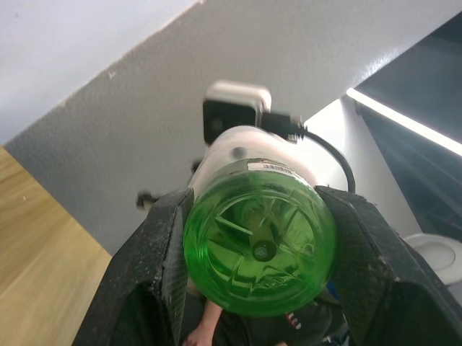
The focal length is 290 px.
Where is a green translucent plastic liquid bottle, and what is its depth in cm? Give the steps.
Position in the image: (260, 232)
Endpoints: (199, 197), (323, 287)
Apparent span = √((323 − 199)² + (287 − 197)²) = 153 px
Real span ≈ 4.3 cm
Distance from the camera = focal length × real span ÷ apparent span = 290 × 4.3 ÷ 153 = 8.2 cm
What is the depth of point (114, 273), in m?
0.061
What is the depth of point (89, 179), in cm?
70.0
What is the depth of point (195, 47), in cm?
62.7
